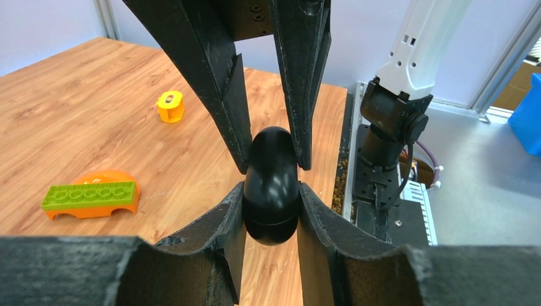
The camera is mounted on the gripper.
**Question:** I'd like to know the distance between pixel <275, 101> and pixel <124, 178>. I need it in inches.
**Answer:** 13.6 inches

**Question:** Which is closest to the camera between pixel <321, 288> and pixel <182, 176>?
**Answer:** Pixel <321, 288> is closer to the camera.

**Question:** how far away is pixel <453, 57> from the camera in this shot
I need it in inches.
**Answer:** It's about 24.3 inches away.

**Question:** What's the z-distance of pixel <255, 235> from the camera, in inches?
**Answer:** Close to 4.6 inches.

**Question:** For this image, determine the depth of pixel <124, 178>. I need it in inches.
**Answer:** It's roughly 14.8 inches from the lens.

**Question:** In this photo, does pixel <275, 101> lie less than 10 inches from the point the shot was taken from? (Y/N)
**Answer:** N

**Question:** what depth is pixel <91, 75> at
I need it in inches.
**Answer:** The depth is 23.9 inches.

